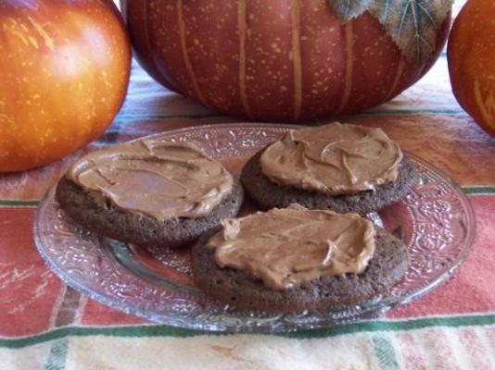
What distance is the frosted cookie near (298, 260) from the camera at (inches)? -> 19.2 inches
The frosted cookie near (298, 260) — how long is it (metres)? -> 0.090 metres
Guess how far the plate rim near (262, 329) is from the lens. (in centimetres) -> 46.4 centimetres
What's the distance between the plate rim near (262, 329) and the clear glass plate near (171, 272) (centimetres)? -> 6.9 centimetres
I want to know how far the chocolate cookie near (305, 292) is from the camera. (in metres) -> 0.475 metres
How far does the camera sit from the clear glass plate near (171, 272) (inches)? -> 20.4 inches
